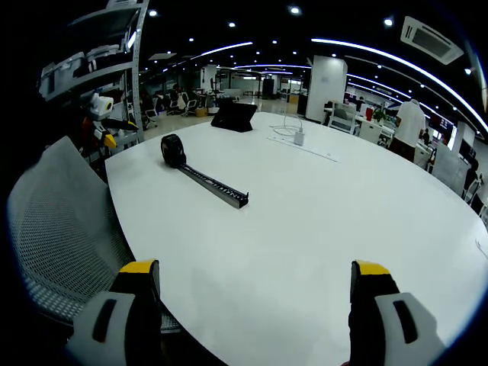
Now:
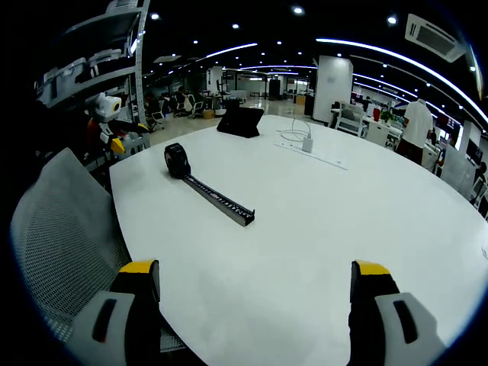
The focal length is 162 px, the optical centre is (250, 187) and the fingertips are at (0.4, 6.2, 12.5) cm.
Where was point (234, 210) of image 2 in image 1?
[228, 194]
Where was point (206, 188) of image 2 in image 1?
[201, 175]
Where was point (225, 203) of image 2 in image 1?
[220, 188]
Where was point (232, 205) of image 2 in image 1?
[226, 190]
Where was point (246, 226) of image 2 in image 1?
[240, 208]
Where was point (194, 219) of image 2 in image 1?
[189, 203]
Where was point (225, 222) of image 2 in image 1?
[220, 206]
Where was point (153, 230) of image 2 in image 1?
[150, 216]
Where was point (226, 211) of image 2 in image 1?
[220, 195]
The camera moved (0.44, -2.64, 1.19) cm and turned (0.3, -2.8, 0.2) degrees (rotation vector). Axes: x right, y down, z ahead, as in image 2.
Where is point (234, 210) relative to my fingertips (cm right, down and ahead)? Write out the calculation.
Match in image 1: (228, 194)
Lens distortion: small
Without the rotation = (228, 194) rotated by (-0.3, 2.8, -0.2) degrees = (236, 195)
Disparity in y = 195 - 210 = -15 px
Pixels from centre = 195 - 187 = 8 px
Depth = (focal length × move down - pixels from centre × move ahead) / disparity = (162 × (-2.64) - 8 × 1.19) / (-15) = (-427.68 - 9.52) / (-15) = -437.2 / (-15) = 29.1 cm
Right of the camera ≈ -2.9 cm
Down from the camera ≈ 4.3 cm
From the fingertips = (right, down, depth) - fingertips = (-2.9, 4.3, 29.1) - (0.4, 6.2, 12.5) = (-3.3, -1.9, 16.6) cm
If I closed now, would that point be between the fingertips? no
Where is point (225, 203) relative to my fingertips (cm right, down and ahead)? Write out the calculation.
Match in image 1: (220, 188)
Lens distortion: small
Without the rotation = (220, 188) rotated by (-0.3, 2.8, -0.2) degrees = (228, 189)
Disparity in y = 189 - 203 = -14 px
Pixels from centre = 189 - 187 = 2 px
Depth = (focal length × move down - pixels from centre × move ahead) / disparity = (162 × (-2.64) - 2 × 1.19) / (-14) = (-427.68 - 2.38) / (-14) = -430.06 / (-14) = 30.7 cm
Right of the camera = (x - centre x) × depth / focal length = (225 - 250) × 30.7 / 162 = -4.7 cm
Down from the camera = (y - centre y) × depth / focal length = (203 - 187) × 30.7 / 162 = 3.0 cm
From the fingertips = (right, down, depth) - fingertips = (-4.7, 3.0, 30.7) - (0.4, 6.2, 12.5) = (-5.1, -3.2, 18.2) cm
If I closed now, would that point be between the fingertips? no
